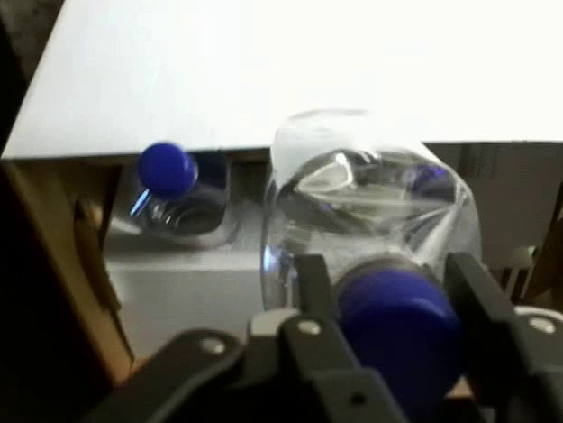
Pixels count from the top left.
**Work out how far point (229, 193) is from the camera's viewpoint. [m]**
0.430

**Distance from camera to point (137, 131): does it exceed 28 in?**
No.

